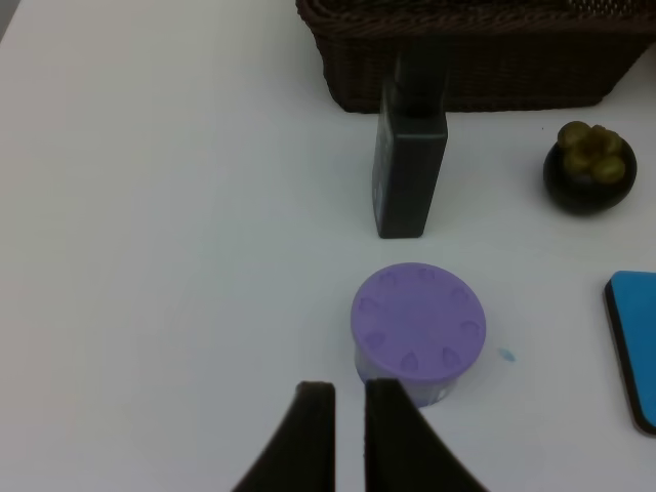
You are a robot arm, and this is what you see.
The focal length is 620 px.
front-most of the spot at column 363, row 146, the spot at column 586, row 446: The spot at column 586, row 446.
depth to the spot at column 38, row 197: 18.2 inches.
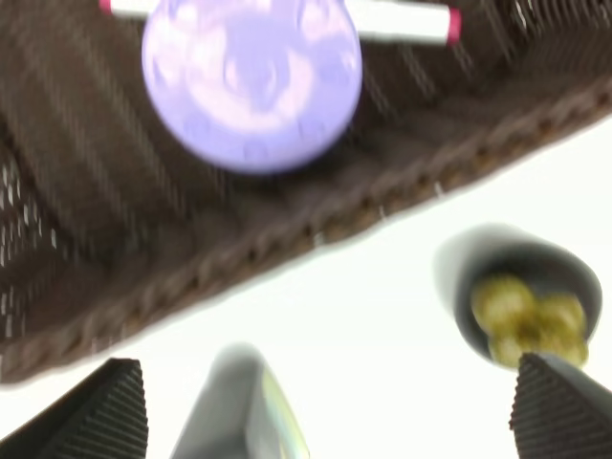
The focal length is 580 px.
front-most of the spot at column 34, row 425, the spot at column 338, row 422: The spot at column 34, row 425.
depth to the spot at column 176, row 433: 11.1 inches.
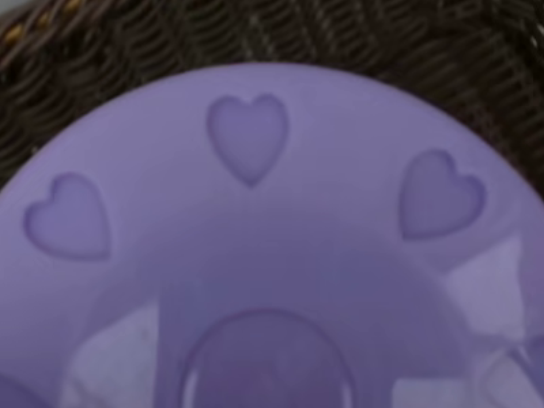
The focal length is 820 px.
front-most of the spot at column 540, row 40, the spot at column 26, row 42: The spot at column 26, row 42.
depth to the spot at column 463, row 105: 12.6 inches.
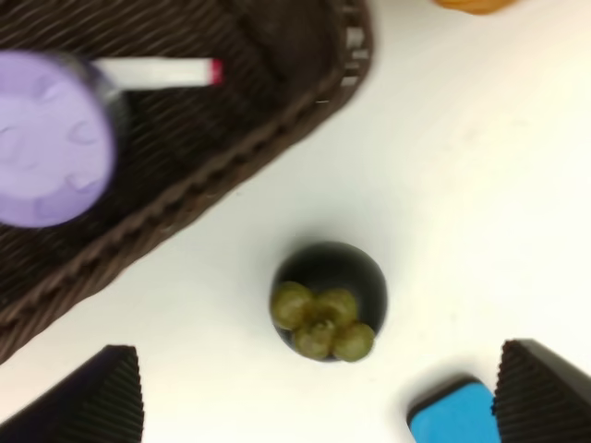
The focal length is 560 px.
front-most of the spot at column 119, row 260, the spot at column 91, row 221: The spot at column 119, row 260.
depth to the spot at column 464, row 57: 11.7 inches.
